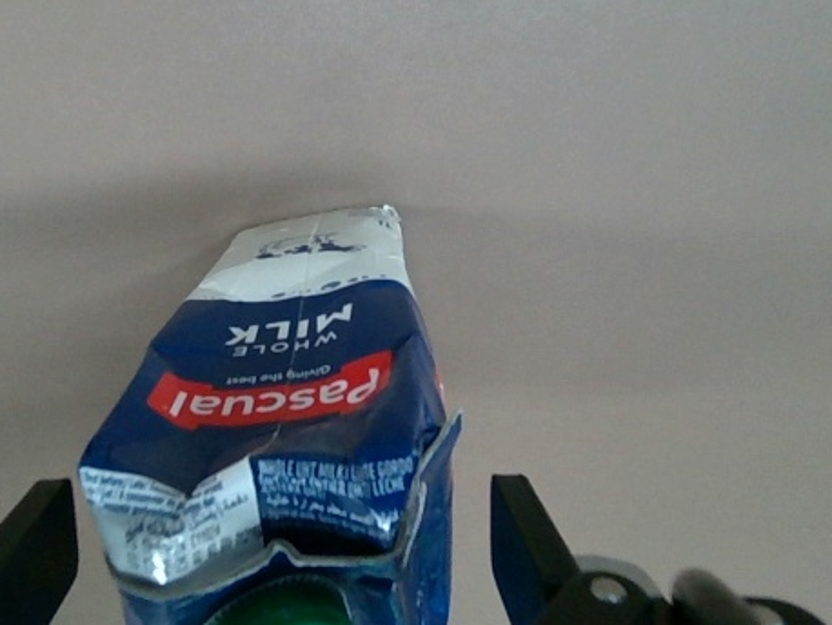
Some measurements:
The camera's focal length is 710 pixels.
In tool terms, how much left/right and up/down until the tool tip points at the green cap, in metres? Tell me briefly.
0.004 metres right and 0.007 metres down, then it's aligned.
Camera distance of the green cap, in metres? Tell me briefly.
The depth is 0.127 metres.
